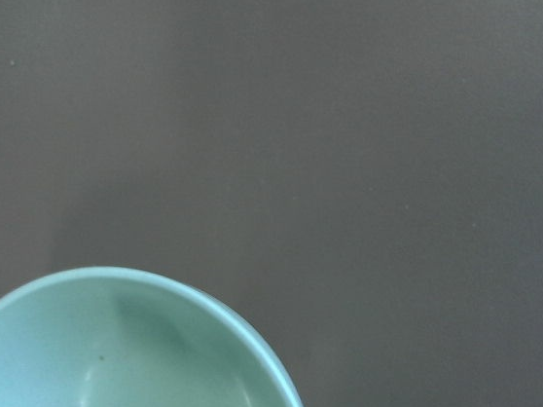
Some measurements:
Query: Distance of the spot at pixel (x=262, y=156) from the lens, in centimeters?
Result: Close to 22.0 centimetres.
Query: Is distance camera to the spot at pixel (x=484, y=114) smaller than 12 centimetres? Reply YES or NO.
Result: NO
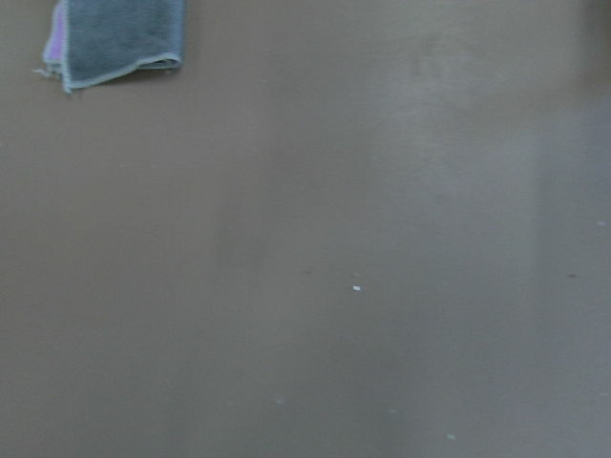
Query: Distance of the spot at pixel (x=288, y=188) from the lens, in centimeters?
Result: Close to 34.5 centimetres.
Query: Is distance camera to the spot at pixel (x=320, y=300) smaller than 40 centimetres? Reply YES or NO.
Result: YES
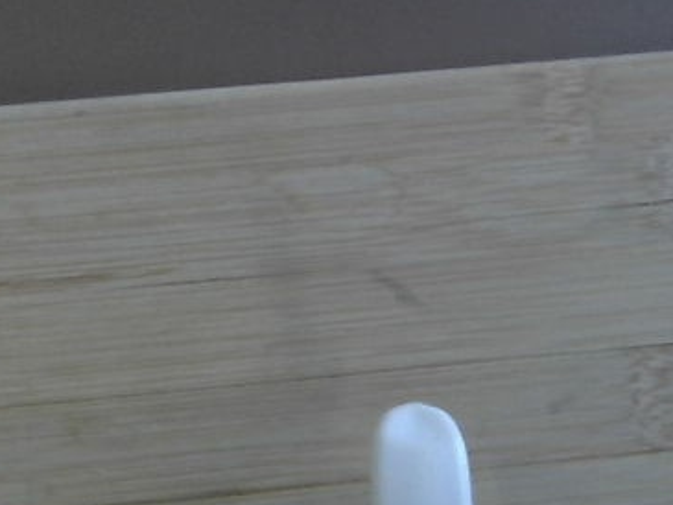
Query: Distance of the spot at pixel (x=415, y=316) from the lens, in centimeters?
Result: Close to 18.5 centimetres.
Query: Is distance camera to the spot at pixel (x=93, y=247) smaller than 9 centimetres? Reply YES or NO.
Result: NO
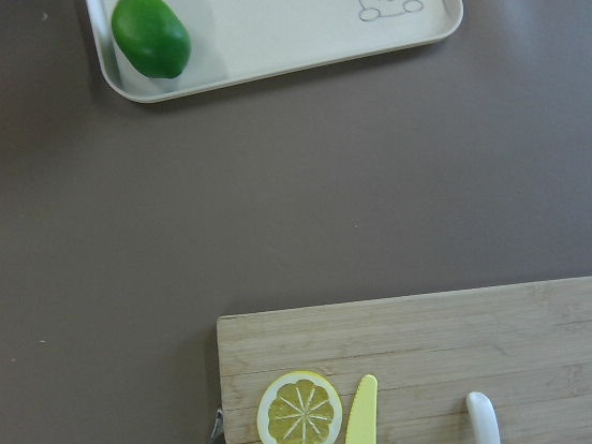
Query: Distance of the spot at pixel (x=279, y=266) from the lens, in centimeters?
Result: Close to 37.9 centimetres.
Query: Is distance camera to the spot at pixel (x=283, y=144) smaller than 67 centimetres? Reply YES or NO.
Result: YES
